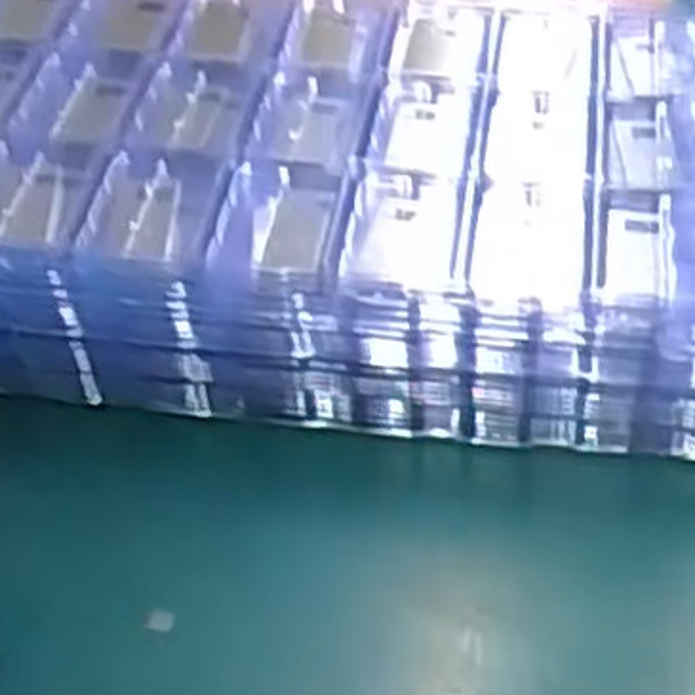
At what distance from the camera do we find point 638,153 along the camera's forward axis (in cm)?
50.2

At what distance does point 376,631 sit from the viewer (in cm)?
42.5

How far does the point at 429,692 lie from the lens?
16.00 inches

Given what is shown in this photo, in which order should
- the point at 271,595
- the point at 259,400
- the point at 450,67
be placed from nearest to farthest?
the point at 271,595, the point at 259,400, the point at 450,67

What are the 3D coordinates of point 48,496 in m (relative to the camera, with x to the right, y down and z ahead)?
(-0.109, 0.054, 0.477)

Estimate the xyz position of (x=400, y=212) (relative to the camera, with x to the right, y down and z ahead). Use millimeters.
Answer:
(20, -50, 478)

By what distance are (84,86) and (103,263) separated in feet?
0.386

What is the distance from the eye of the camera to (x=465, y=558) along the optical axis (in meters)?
0.453

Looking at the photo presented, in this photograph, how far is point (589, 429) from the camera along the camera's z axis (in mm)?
465

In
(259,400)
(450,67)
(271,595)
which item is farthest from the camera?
(450,67)

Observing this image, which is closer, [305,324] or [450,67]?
[305,324]

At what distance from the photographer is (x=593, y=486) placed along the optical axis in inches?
18.75

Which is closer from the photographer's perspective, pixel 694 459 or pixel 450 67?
pixel 694 459

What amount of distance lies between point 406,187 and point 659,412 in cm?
12.7

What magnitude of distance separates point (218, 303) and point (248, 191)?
0.060 m

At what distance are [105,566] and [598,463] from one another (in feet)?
0.602

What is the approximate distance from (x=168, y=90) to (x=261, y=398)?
0.476ft

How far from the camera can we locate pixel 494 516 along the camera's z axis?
0.473m

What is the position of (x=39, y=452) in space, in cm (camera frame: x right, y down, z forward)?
(-11.6, 4.0, 49.5)

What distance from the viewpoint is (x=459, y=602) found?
0.435 m

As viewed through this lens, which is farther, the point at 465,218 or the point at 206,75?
the point at 206,75

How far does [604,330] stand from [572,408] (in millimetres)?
40

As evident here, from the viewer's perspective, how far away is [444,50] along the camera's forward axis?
1.819ft
